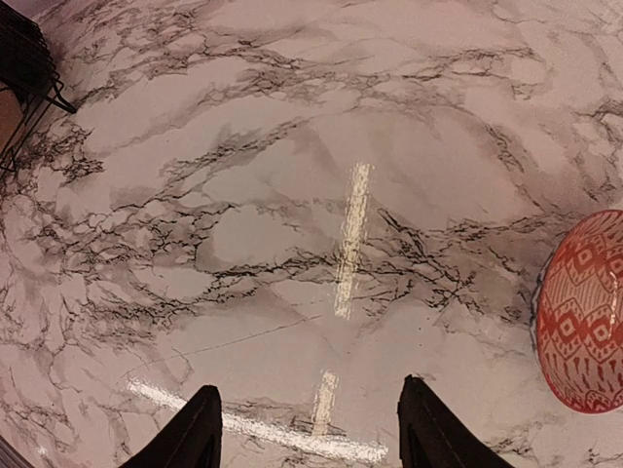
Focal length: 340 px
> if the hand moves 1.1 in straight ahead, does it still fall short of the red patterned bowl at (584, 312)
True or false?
false
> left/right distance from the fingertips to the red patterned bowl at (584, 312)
116 mm to the right
